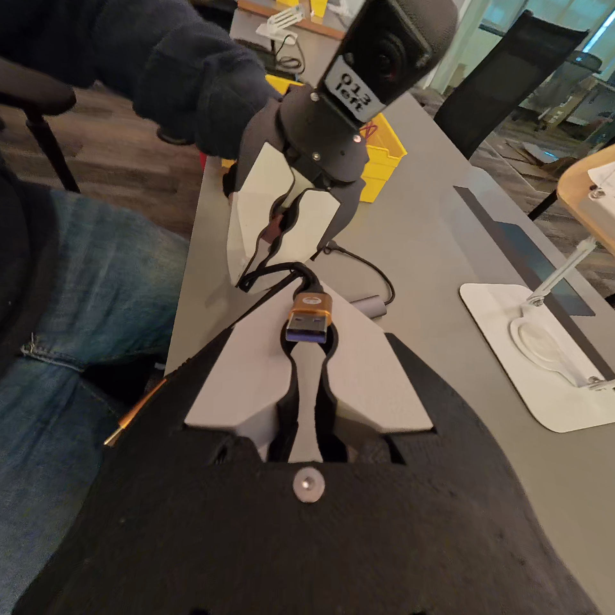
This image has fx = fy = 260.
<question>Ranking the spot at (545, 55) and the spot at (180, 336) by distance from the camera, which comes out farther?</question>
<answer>the spot at (545, 55)</answer>
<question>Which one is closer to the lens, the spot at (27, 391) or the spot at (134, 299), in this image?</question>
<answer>the spot at (27, 391)</answer>
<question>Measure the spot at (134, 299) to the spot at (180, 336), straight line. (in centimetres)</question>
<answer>12.6cm</answer>
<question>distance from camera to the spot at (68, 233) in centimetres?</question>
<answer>31.3cm</answer>
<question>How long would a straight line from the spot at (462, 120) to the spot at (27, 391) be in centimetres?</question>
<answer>158.3cm</answer>
